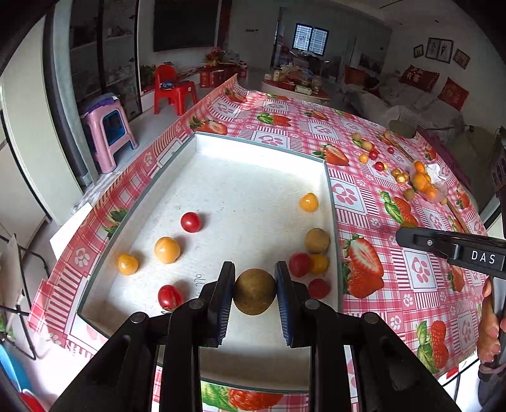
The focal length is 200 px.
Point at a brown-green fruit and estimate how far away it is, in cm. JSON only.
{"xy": [254, 296], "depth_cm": 9.8}
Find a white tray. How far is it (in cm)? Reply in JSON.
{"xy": [253, 148], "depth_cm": 28.2}
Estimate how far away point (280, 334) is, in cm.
14.5
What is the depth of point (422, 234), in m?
0.124
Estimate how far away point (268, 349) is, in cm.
13.5
